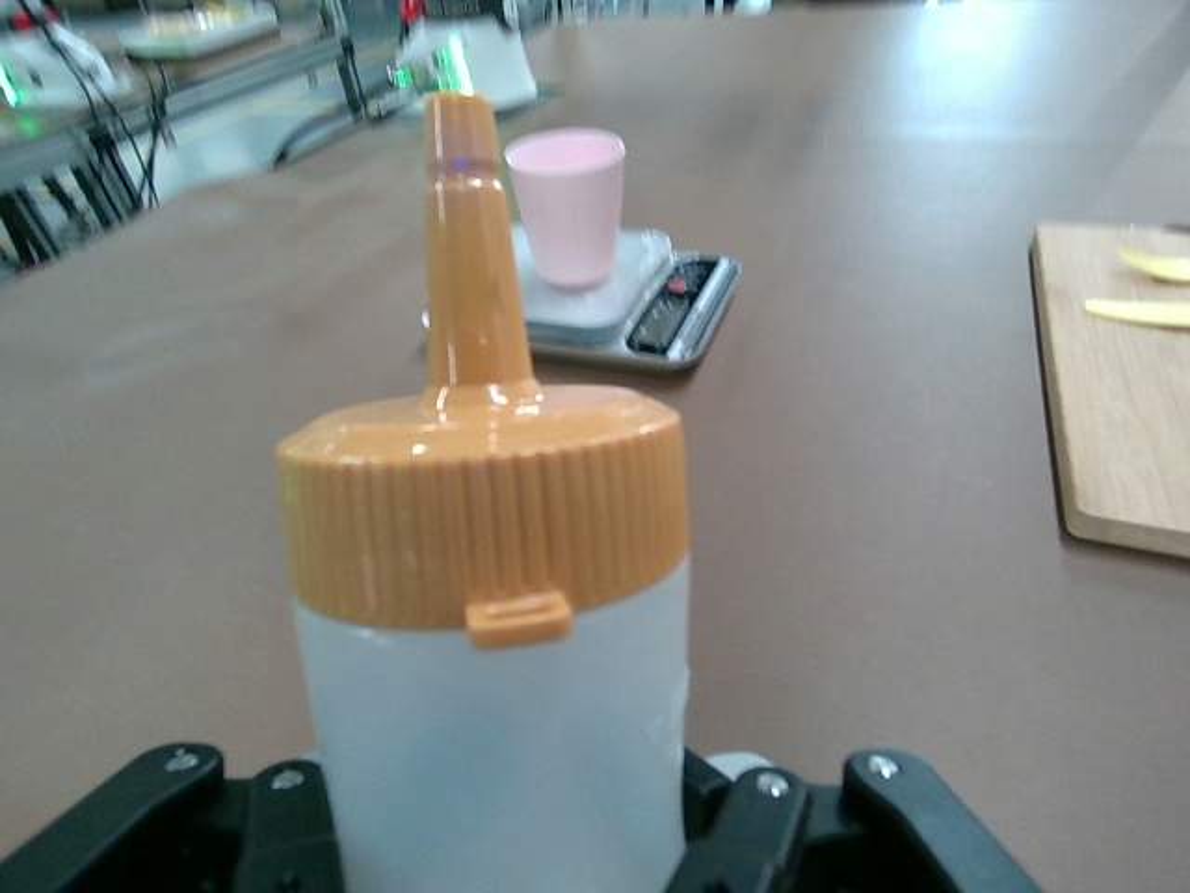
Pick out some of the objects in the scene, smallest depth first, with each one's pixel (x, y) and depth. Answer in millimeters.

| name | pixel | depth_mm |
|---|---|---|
| wooden cutting board | [1118, 393] | 387 |
| pink plastic cup | [568, 183] | 433 |
| yellow knife | [1140, 313] | 437 |
| digital kitchen scale | [661, 309] | 492 |

